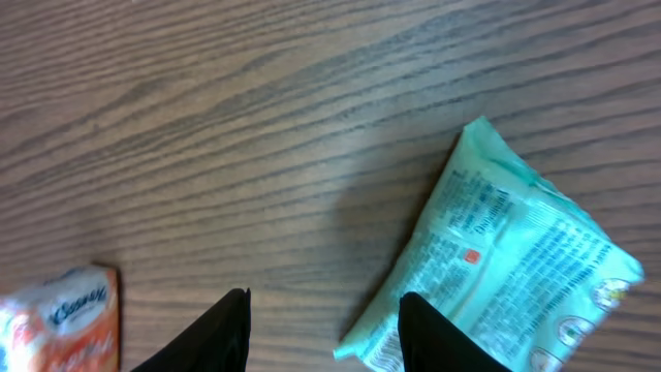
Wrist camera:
To blur out the teal packet seen at 512,262 for privacy, which half of the image can stay sharp, right or left?
Answer:
left
If the photo were cut vertically halfway between the teal packet seen at 512,262 and the barcode seen at 386,349, would the barcode seen at 386,349 be on the right or left piece?
Answer:
left
Moving the snack bag seen at 58,315 away from the photo's centre by pushing: which side is the pusher on, right or left?
Answer:
right
